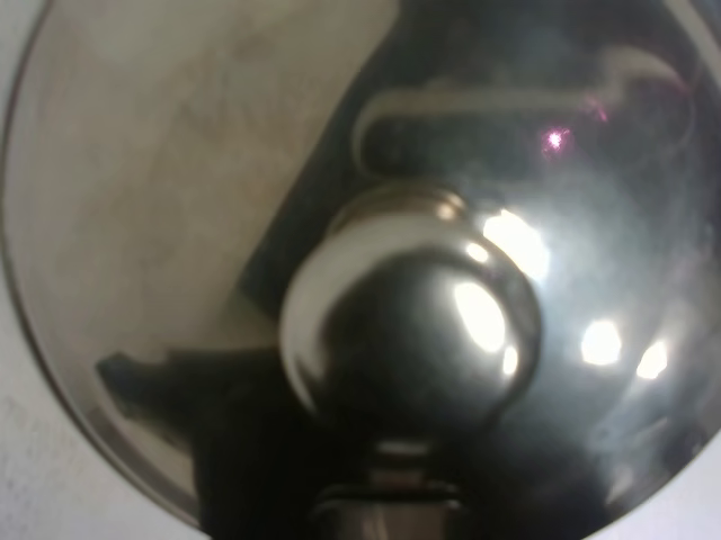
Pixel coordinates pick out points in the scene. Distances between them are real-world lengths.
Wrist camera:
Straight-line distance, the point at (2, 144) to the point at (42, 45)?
About 26 millimetres, straight-line.
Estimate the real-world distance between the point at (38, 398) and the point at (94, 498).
Best guess: 31 millimetres.
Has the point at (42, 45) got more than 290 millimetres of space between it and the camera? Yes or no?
no
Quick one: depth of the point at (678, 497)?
The camera is 188 millimetres from the point at (678, 497).
